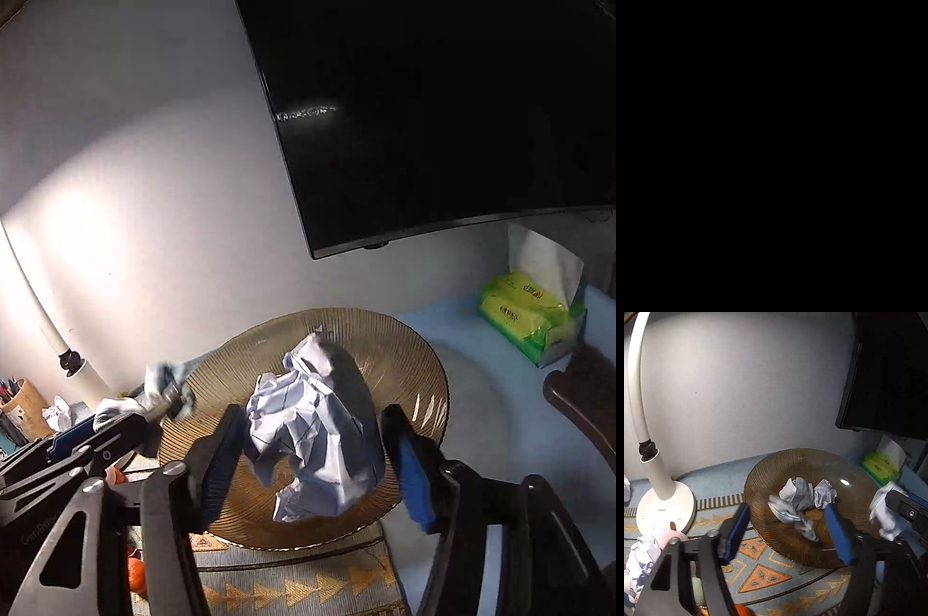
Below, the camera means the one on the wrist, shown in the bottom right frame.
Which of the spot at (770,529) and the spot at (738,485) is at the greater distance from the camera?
the spot at (738,485)

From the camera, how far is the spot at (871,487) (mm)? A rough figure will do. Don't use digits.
two hundred sixty-one millimetres

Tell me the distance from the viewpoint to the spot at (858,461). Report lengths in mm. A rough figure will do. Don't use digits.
four hundred seventy millimetres

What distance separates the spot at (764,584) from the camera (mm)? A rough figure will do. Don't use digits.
one hundred sixty-one millimetres

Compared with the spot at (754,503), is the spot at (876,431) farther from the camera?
yes

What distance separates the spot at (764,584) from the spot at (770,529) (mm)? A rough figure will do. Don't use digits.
ninety-four millimetres

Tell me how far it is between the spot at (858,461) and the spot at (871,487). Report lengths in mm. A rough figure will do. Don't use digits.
two hundred thirty-eight millimetres

